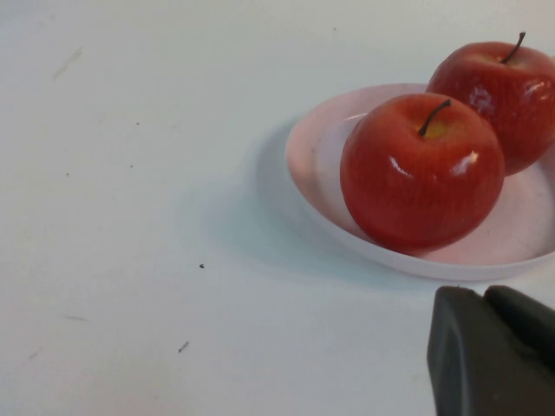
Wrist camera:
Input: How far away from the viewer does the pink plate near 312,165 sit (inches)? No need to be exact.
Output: approximately 13 inches
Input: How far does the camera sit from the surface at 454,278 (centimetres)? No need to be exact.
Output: approximately 27 centimetres
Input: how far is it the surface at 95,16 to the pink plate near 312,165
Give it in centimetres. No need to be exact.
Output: approximately 31 centimetres
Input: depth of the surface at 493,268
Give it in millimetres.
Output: approximately 262 millimetres
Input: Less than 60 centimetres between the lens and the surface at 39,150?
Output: yes
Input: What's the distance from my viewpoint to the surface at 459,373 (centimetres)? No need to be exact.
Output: approximately 10 centimetres
